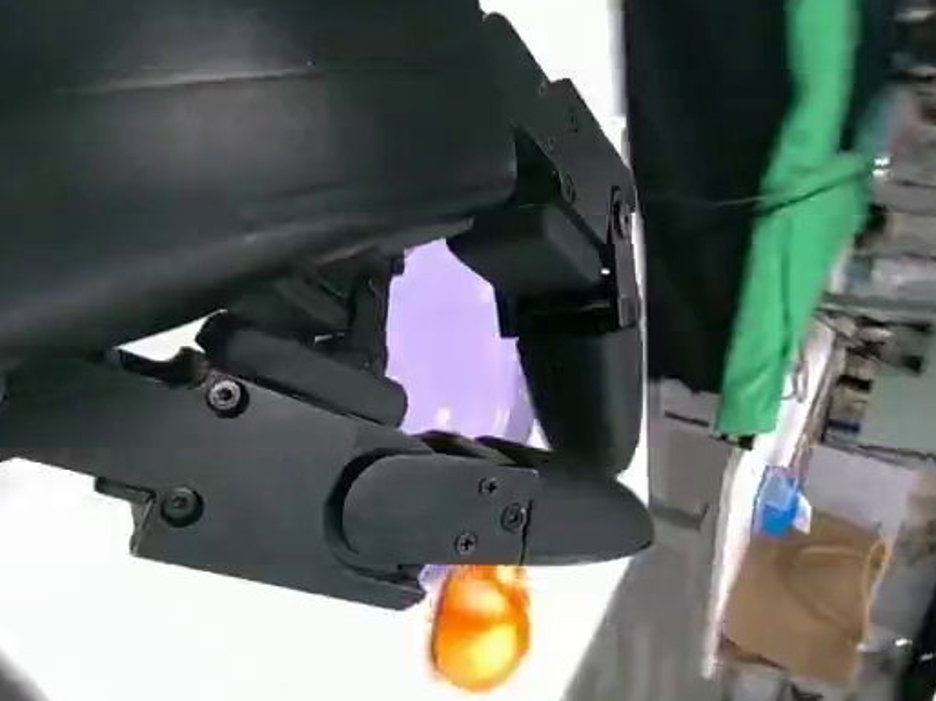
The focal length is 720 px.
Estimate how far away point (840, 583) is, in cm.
124.0
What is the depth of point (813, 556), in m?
1.276
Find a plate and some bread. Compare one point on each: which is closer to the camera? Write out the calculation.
Plate: pixel (456, 345), depth: about 41.0 cm
Bread: pixel (478, 627), depth: about 45.3 cm
Comparison: 41.0 < 45.3
Closer to the camera: plate
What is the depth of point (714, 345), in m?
0.896
